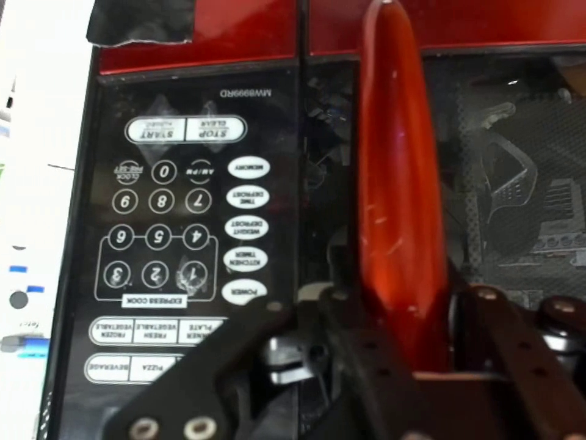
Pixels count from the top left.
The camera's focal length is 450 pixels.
Calculate the distance from the number keys at [160, 201] to the red handle at [401, 195]. Answer in centimetres. A rough figure will do. 11
Calculate the distance from the surface at [495, 404] to the surface at [550, 102]. Answer in centimetres. A rough figure will do. 15
Calculate the distance from the surface at [464, 115] to the surface at [132, 342]. Answer in centimetres. A rough figure will do. 17
Calculate the distance from the surface at [398, 195] to the surface at [0, 257]. Answer in centimetres. A rough figure will do. 339
Distance of the number keys at [160, 201] from camera < 50 cm? yes
Quick one: the surface at [25, 42] or the surface at [0, 257], which is farther out from the camera? surface at [0, 257]
How far into the scene is the red handle at [401, 195], counting from the camera (centimetres)? A rough figure will do. 14
